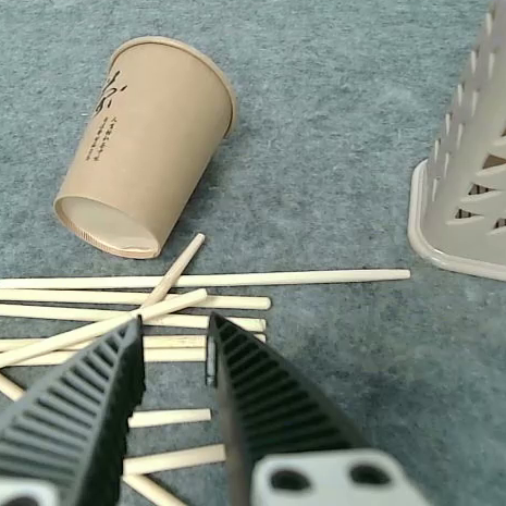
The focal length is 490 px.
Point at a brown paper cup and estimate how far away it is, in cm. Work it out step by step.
Location: (145, 147)
Endpoints: (94, 245), (193, 48)
Size in the image = sqrt((193 - 94)^2 + (245 - 48)^2) = 220 px
True size ≈ 10.0 cm
Depth = focal length * true size / size in the image = 490 * 10.0 / 220 = 22.3 cm
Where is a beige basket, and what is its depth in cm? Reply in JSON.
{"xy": [490, 190], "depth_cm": 17.5}
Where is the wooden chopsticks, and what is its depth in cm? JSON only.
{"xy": [176, 280], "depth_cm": 22.0}
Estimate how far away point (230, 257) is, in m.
0.23
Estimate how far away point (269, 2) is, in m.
0.35
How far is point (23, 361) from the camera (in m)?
0.21
